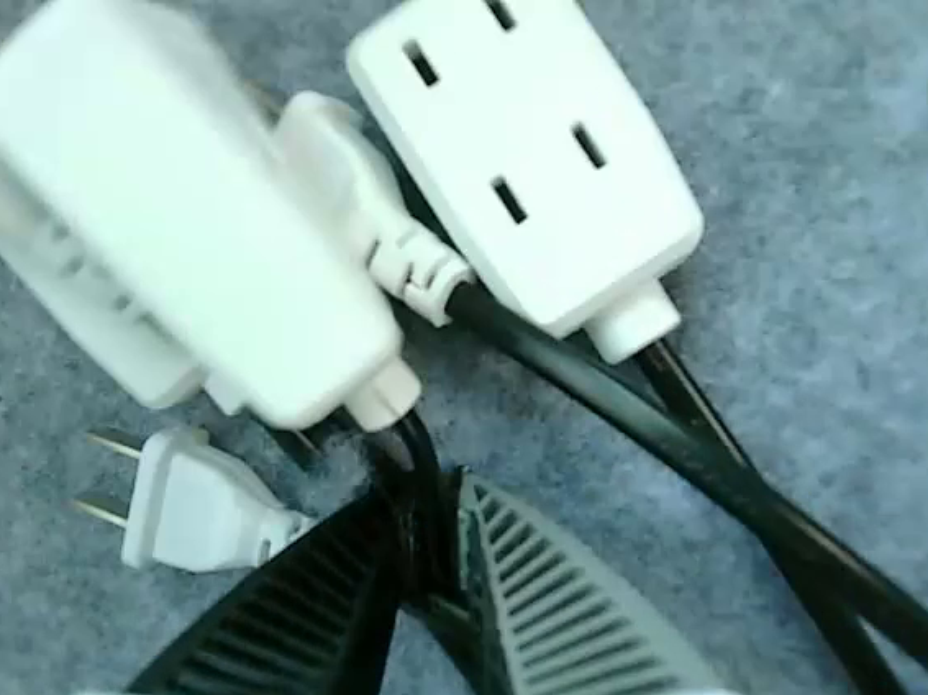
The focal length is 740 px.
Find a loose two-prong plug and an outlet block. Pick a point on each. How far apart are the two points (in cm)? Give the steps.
Loose two-prong plug: pixel (194, 500), depth ~ 13.7 cm
Outlet block: pixel (528, 156), depth ~ 10.3 cm
Difference in the image plane ~ 7.9 cm
Depth difference = 13.7 - 10.3 = 3.4 cm
Total distance = sqrt(difference in the image plane**2 + depth difference**2) = sqrt(7.9**2 + 3.4**2) = 8.6 cm
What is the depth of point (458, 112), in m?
0.105
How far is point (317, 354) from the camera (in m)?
0.099
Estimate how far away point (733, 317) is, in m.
0.119
